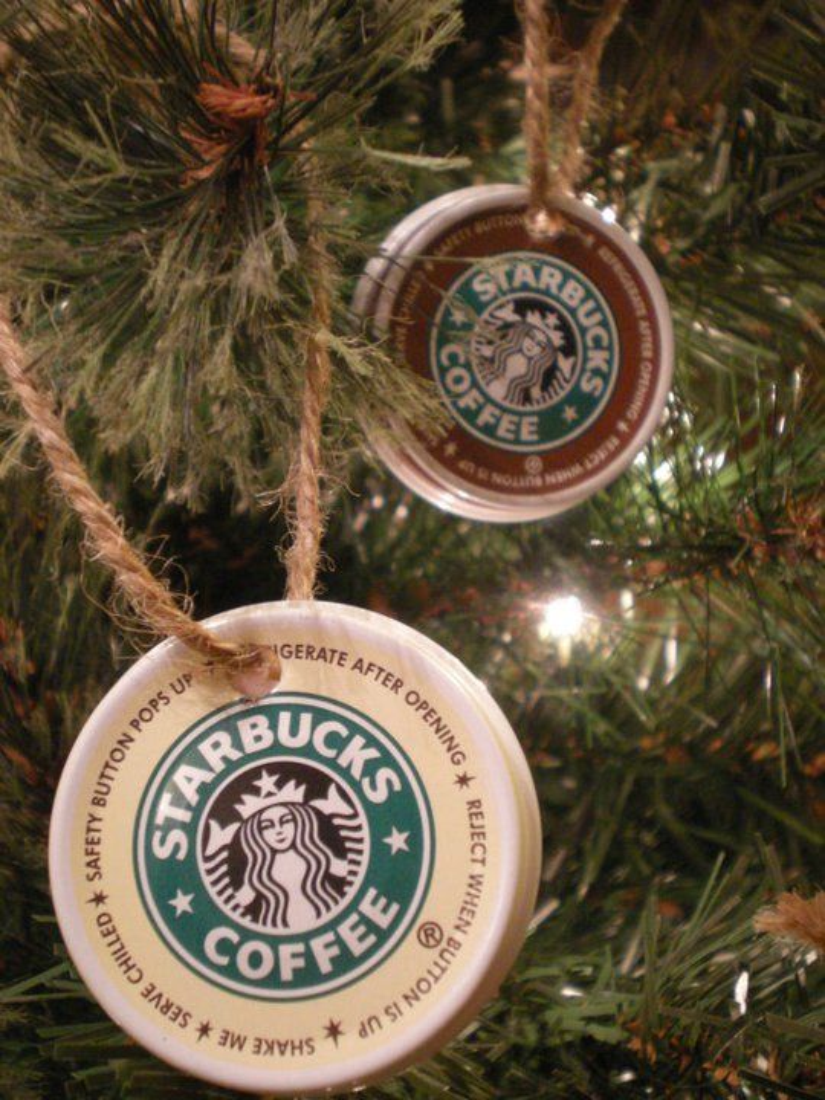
I'd like to know the width of the hanging ornament located at x=298, y=854. Reply in plain English.
About 1.8 inches, judging by the image.
I'm curious how wide the brown bottle cap ornament located at x=521, y=350 is. Reply in plain English.
My estimate is 1.5 inches.
